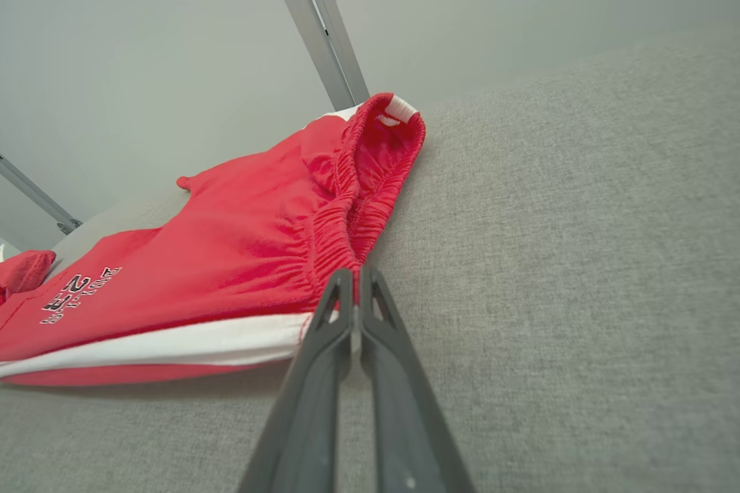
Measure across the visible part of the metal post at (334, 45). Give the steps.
Physical span ≈ 7.0 cm
Opposite edges: (311, 56), (349, 39)
Span in the image = sqrt((349 - 311)^2 + (56 - 39)^2) = 42 px
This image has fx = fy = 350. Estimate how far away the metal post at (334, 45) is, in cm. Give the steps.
Depth = focal length * physical span / span in the image = 350 * 7.0 / 42 = 58.3 cm
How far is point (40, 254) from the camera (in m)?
0.395
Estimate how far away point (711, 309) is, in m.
0.109
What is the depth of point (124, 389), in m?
0.198
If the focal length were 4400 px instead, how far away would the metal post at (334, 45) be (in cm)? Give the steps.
Depth = focal length * physical span / span in the image = 4400 * 7.0 / 42 = 733.3 cm
